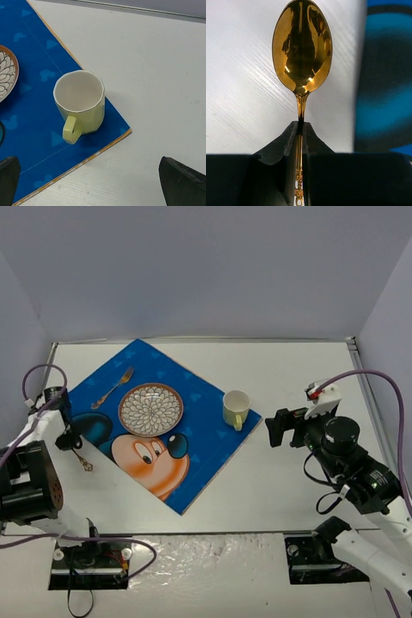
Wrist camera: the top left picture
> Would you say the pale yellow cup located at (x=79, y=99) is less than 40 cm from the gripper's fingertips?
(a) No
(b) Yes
(b)
